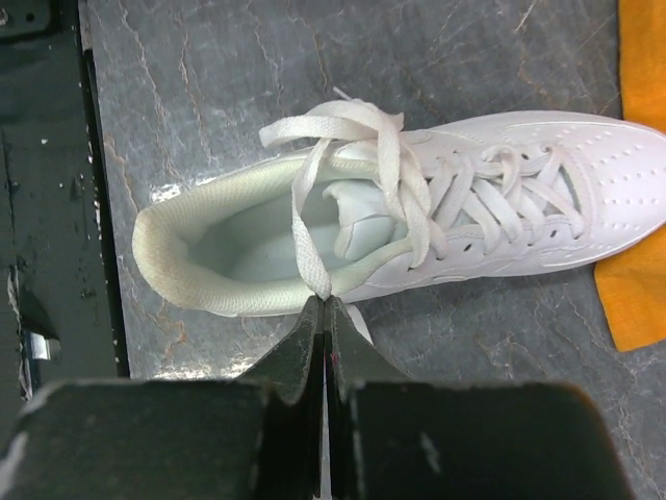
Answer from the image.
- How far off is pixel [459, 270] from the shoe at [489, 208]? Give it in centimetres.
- 3.0 centimetres.
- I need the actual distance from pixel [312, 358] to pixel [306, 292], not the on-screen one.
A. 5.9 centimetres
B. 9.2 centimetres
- B
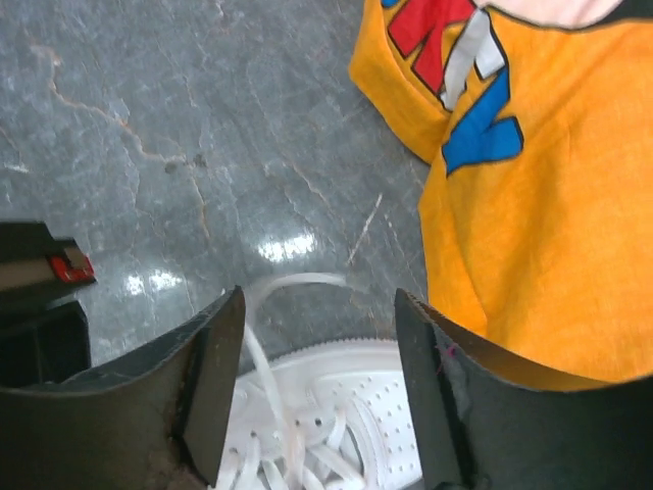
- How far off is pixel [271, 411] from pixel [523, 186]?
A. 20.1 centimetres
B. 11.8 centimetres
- A
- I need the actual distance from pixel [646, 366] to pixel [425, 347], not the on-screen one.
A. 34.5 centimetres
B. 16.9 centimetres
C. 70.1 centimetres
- B
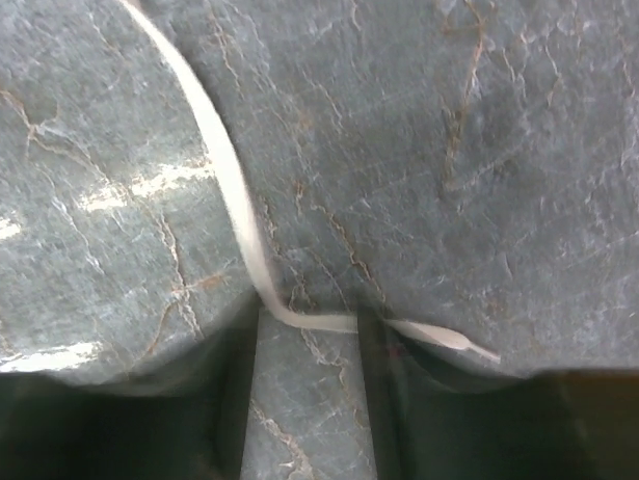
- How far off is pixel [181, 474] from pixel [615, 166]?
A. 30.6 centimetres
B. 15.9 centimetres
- B
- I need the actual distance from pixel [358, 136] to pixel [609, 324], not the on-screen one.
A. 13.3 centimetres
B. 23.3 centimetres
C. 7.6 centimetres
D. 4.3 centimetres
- A
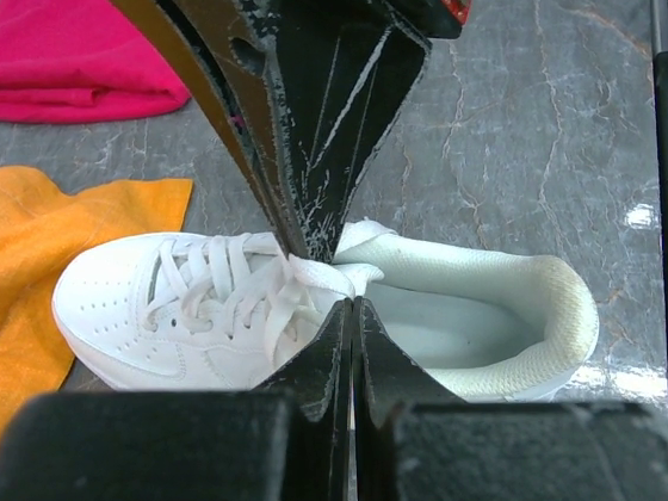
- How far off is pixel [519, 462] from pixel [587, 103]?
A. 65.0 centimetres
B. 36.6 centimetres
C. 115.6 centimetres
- B
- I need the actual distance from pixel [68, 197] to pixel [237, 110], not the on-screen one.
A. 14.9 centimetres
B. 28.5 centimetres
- B
